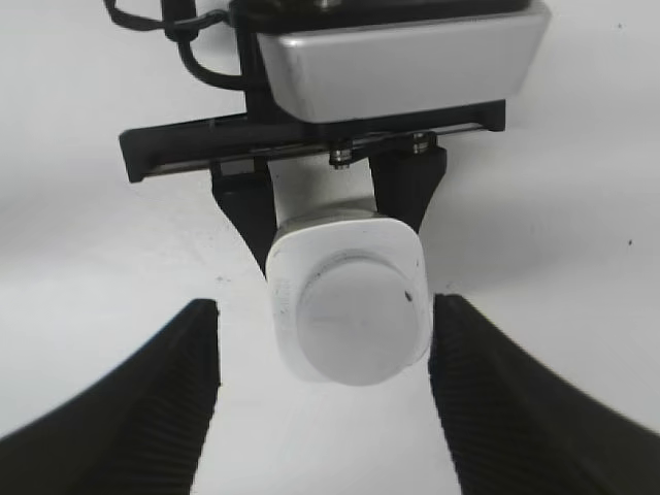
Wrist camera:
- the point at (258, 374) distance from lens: 27 centimetres.
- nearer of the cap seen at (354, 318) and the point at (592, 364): The cap seen at (354, 318).
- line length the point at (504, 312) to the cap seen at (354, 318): 15 centimetres.
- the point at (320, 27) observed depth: 12 centimetres.
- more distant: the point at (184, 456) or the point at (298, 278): The point at (298, 278).
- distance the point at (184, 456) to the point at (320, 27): 9 centimetres.
